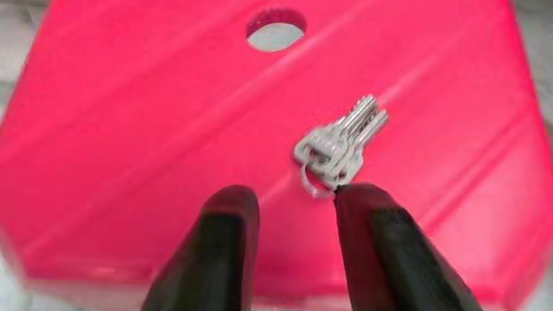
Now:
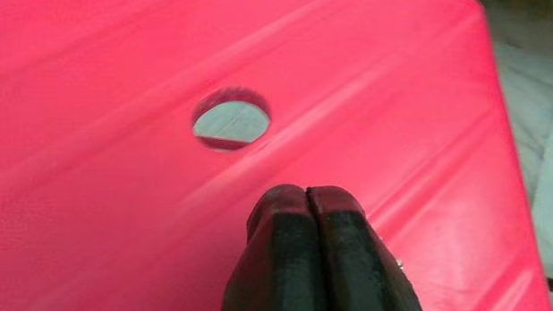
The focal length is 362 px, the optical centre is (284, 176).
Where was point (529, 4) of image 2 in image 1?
out of view
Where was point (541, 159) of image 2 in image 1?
out of view
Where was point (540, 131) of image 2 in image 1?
out of view
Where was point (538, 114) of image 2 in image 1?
out of view
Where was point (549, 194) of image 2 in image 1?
out of view
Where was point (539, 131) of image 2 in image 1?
out of view
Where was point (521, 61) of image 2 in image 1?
out of view
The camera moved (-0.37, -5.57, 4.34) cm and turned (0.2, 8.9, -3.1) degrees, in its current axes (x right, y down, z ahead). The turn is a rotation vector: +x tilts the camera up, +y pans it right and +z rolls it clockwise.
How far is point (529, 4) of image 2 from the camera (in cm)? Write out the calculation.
Match in image 1: out of view, so can't triangulate
Estimated depth ≈ 85.4 cm
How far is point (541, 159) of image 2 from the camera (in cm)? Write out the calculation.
Match in image 1: out of view, so can't triangulate
Estimated depth ≈ 76.2 cm
